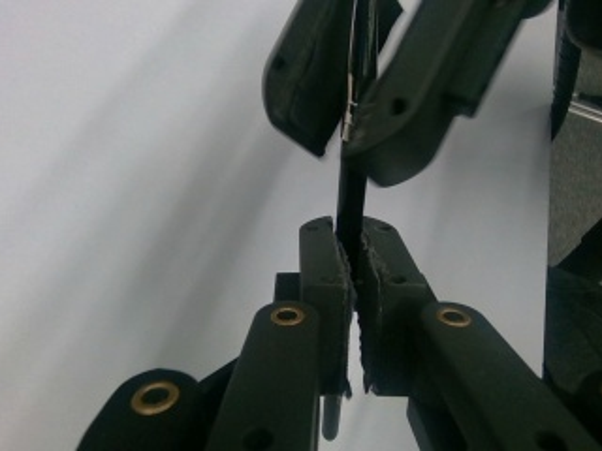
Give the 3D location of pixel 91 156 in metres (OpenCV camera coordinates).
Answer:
(-0.114, -0.037, 0.223)

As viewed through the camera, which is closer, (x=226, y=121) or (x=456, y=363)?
(x=456, y=363)

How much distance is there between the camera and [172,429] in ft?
0.172

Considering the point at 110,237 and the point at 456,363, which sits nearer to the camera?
the point at 456,363

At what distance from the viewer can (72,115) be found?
9.22 inches

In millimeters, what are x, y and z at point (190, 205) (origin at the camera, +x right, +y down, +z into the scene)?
(-58, -10, 216)

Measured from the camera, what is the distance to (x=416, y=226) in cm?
22.4

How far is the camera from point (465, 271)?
0.705ft

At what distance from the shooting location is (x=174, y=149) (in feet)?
0.758

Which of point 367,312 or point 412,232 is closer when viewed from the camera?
point 367,312

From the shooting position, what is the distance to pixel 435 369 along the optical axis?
0.066 meters

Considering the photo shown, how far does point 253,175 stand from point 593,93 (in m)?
1.434

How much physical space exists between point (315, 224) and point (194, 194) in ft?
0.385

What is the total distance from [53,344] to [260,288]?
0.093m

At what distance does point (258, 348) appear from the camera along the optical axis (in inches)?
2.60

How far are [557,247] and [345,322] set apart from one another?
3.620 ft

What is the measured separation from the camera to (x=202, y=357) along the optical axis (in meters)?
0.183
